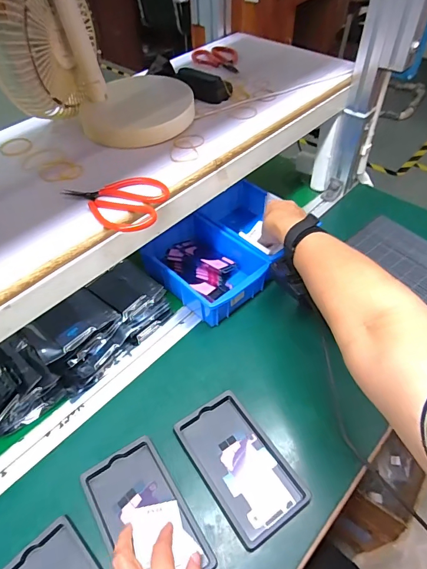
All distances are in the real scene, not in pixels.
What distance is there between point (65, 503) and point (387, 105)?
2708mm

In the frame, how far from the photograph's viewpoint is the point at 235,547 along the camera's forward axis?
410 millimetres

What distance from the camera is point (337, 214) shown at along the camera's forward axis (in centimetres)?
87.0

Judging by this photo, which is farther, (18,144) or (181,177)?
(18,144)

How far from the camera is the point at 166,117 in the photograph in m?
0.55

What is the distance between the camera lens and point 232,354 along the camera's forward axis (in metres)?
0.56

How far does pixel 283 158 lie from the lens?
2.864ft

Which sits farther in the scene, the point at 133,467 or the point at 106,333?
the point at 106,333

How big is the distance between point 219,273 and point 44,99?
35.1 cm

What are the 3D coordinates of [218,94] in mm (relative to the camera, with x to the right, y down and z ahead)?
(8, -295, 592)

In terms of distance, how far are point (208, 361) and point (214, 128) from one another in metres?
0.34

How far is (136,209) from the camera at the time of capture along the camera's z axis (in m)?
0.43

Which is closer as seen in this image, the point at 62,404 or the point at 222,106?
the point at 62,404

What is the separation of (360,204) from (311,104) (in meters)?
0.31

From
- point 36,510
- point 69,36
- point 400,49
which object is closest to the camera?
point 36,510

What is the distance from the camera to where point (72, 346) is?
0.47 meters

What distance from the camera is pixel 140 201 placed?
44.2 centimetres

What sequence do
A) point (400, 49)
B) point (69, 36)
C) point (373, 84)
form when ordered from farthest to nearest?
1. point (373, 84)
2. point (400, 49)
3. point (69, 36)

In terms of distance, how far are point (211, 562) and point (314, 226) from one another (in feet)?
1.32

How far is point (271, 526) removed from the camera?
42.0 centimetres

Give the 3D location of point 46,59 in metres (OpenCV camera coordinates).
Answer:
(-0.213, -0.287, 0.479)

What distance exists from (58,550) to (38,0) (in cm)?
62.4

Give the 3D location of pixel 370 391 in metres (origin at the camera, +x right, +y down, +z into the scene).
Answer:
(0.147, 0.101, 0.359)
